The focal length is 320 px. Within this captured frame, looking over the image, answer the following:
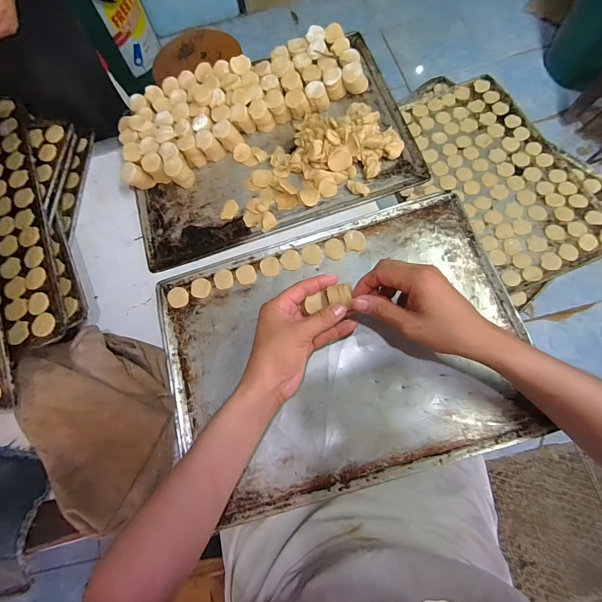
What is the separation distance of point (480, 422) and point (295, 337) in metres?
0.248

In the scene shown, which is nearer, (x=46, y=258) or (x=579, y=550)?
(x=46, y=258)

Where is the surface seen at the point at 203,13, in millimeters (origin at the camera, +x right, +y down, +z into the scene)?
(-548, -1606, 1787)

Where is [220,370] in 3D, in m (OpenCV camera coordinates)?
(-0.110, 0.094, 0.434)

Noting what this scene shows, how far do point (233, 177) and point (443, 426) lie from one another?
475mm

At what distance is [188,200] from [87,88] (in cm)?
34.7

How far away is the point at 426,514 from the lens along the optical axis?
1.498ft

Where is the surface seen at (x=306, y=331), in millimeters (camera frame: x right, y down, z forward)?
(6, 32, 338)

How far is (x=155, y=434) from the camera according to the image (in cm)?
40.2

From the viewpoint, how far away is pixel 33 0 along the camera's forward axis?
51.3 cm

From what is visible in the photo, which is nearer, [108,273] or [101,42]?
[108,273]

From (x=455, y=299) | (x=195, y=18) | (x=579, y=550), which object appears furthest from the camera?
(x=195, y=18)

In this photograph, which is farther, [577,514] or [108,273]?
[577,514]

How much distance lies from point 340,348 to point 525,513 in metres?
1.071

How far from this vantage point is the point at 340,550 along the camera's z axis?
42.2cm

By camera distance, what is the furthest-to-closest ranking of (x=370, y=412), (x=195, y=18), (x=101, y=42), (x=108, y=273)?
(x=195, y=18) → (x=101, y=42) → (x=108, y=273) → (x=370, y=412)

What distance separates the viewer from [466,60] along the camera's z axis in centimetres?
151.7

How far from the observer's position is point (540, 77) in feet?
4.853

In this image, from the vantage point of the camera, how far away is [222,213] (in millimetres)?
509

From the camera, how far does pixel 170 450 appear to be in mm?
408

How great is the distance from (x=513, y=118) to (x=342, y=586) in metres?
0.838

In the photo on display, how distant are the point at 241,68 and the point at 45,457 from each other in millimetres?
636

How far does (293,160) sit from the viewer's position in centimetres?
50.4
